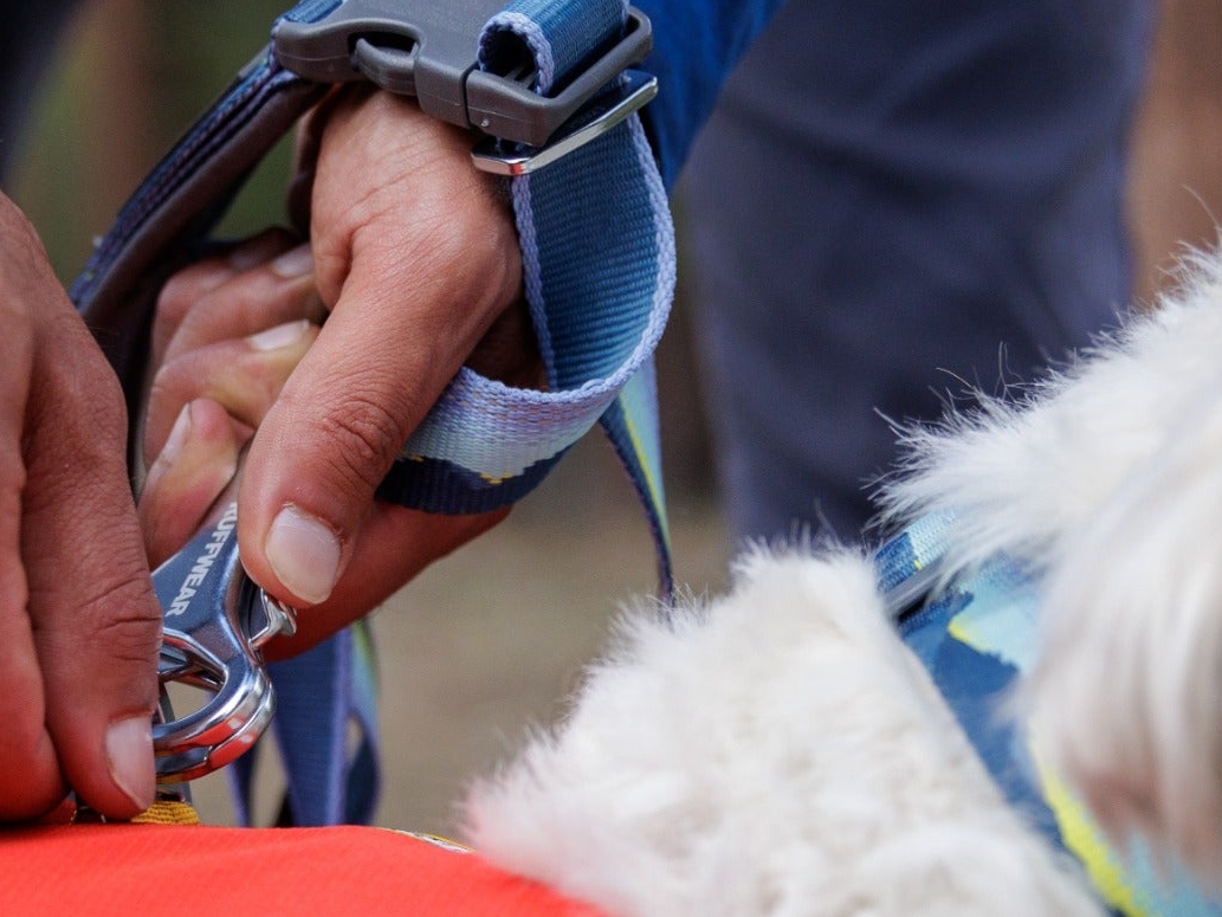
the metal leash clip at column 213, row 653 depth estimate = 59 cm
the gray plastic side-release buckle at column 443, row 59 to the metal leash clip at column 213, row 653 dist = 11 cm
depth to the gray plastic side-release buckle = 60 cm
